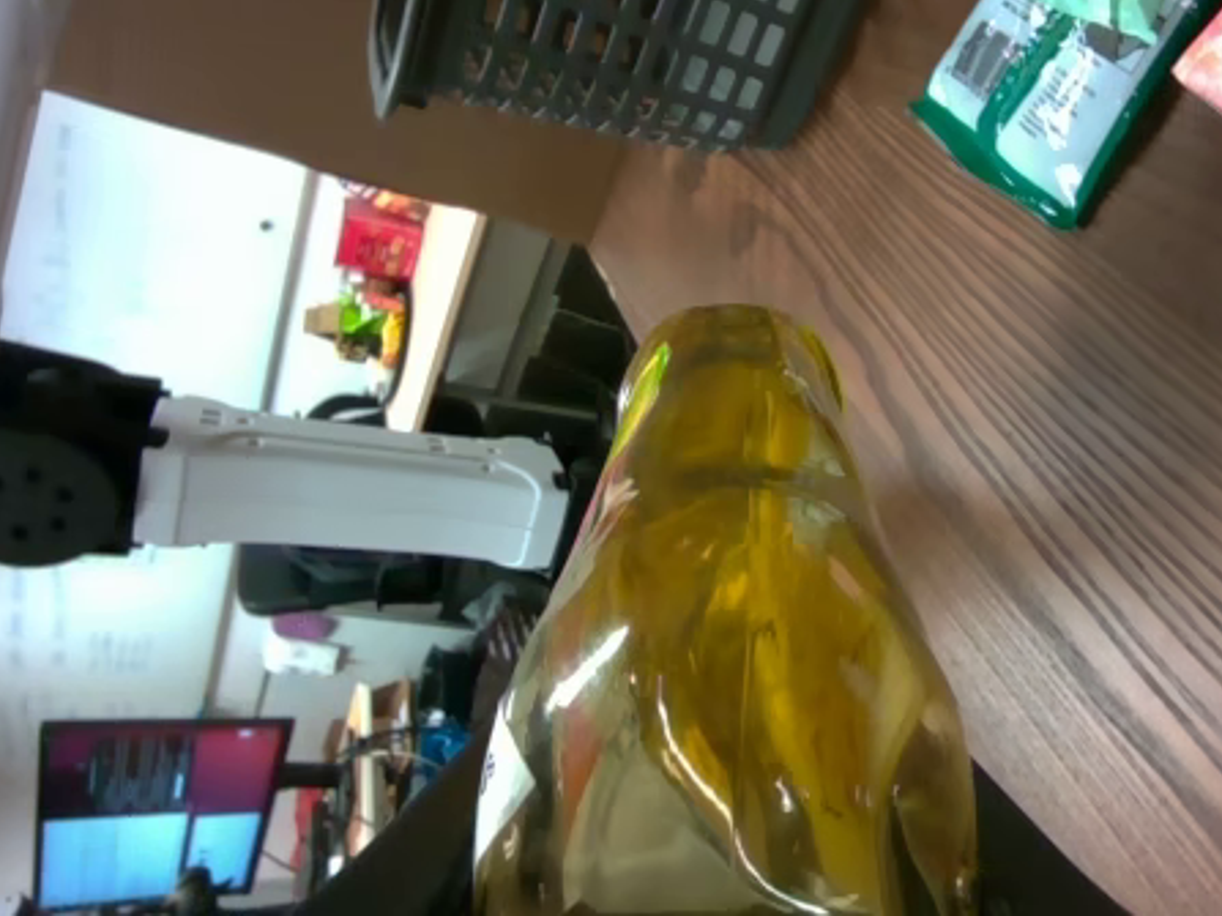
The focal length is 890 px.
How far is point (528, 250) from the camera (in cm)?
254.4
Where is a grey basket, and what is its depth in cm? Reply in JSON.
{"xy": [657, 36], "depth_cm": 55.8}
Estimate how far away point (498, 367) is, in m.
2.689
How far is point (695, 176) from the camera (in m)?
0.783
